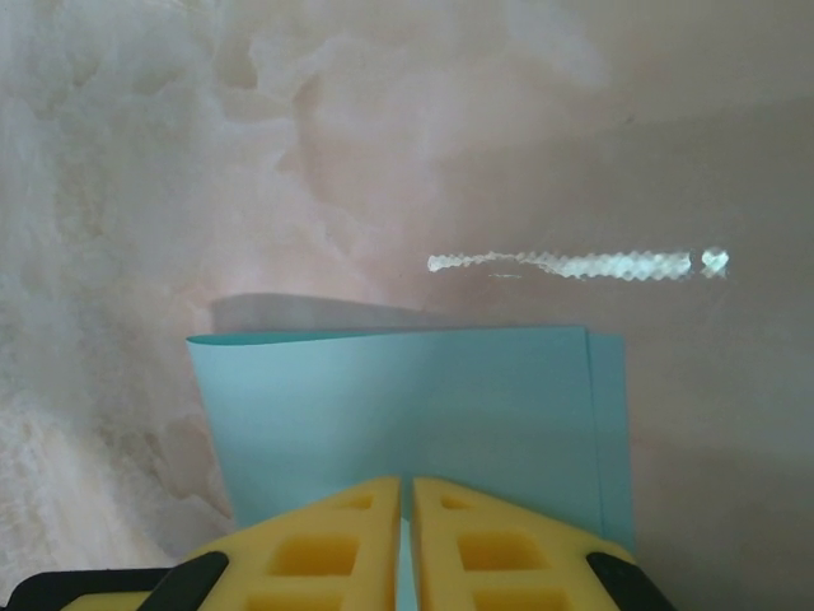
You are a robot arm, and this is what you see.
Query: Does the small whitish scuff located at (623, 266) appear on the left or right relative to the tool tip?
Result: right
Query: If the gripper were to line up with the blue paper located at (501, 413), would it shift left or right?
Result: right
